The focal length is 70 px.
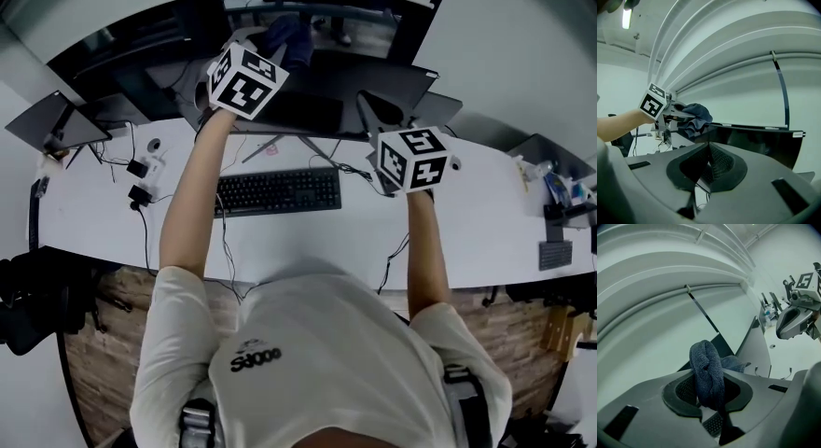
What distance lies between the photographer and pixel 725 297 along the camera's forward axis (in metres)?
0.947

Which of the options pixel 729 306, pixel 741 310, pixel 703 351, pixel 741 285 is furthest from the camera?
pixel 741 285

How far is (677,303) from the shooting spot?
0.536 m

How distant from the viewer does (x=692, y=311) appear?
0.594 meters

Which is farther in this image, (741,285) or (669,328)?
(741,285)

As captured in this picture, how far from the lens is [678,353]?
1.475 ft

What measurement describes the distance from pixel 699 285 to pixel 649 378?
1061 mm

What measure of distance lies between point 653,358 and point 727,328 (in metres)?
0.782

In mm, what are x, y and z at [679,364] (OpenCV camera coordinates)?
(-210, 208, 435)

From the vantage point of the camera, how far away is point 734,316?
93.4cm

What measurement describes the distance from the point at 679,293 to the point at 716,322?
48.5cm

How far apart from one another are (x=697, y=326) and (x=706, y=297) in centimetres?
41.7

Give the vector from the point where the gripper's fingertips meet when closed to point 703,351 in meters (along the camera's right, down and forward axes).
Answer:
(-0.009, -0.031, -0.015)

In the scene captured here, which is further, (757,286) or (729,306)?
(757,286)

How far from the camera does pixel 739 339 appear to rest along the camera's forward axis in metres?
0.856

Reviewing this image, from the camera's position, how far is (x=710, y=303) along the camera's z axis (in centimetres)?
74.3

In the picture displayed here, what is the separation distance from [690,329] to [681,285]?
1.529 ft

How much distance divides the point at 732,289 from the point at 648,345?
5.337 ft

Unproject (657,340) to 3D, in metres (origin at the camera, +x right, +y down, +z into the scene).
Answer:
(-0.364, 0.030, 0.394)

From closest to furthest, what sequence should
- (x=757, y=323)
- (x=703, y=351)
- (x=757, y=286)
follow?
(x=703, y=351), (x=757, y=323), (x=757, y=286)

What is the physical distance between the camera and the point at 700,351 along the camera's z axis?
96 millimetres

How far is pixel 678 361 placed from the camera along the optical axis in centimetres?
43.7

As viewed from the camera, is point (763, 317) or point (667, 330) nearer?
point (667, 330)

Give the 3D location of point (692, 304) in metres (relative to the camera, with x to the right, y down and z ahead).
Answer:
(-0.158, -0.317, 0.618)

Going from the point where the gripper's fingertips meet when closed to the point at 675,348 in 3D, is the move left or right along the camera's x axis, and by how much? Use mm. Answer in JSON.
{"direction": "left", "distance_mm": 246}

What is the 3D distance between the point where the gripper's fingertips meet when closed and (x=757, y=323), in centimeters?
29.1

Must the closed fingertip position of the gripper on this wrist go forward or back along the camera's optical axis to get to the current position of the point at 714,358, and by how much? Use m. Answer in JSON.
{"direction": "back", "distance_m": 0.021}
